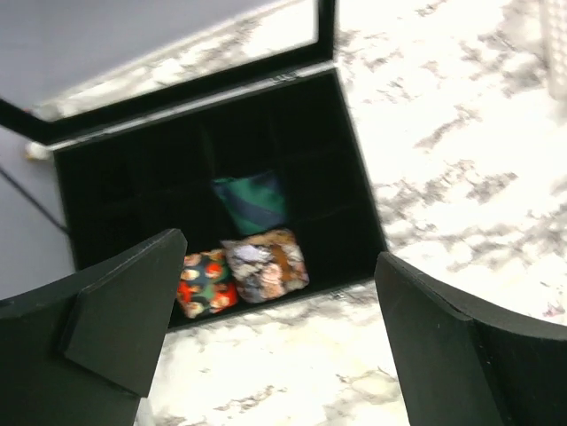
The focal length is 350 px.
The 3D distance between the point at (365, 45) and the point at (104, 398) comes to 0.490 m.
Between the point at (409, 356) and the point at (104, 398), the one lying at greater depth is the point at (409, 356).
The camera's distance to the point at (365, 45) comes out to 0.464 m.
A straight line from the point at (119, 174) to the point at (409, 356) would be 0.438 m long.
